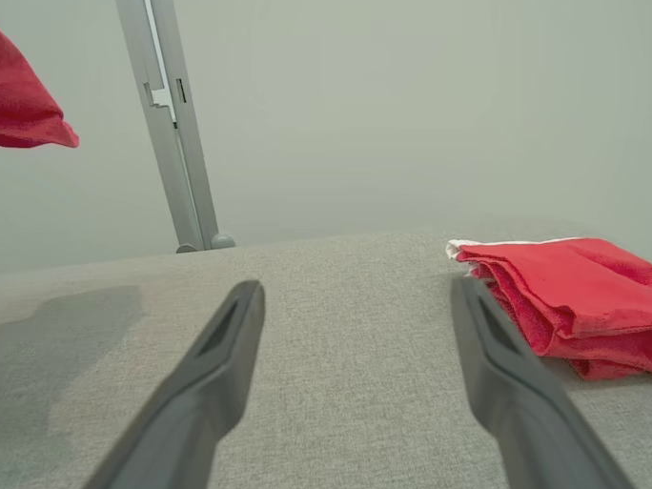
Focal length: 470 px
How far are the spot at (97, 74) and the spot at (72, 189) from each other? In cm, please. 18.8
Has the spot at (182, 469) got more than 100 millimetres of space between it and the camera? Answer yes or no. no
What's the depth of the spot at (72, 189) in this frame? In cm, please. 76.4
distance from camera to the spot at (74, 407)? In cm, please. 29.0
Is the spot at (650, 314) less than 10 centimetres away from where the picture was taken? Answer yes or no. no
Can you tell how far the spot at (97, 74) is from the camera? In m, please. 0.698
